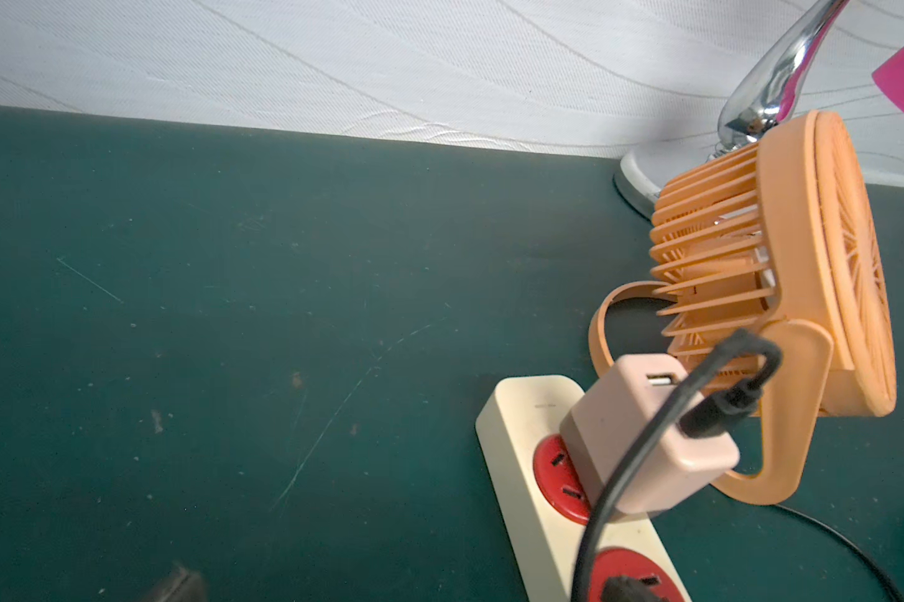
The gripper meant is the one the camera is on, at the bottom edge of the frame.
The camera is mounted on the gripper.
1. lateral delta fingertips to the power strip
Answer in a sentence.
The lateral offset of the power strip from the gripper fingertips is 2 inches to the right.
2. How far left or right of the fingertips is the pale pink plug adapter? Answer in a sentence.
The side-to-side move that centers the gripper on the pale pink plug adapter is 3 inches to the right.
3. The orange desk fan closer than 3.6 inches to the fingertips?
no
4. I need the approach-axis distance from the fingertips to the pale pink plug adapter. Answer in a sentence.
Measured along the approach axis, the fingertips are short of the pale pink plug adapter by 2 inches.
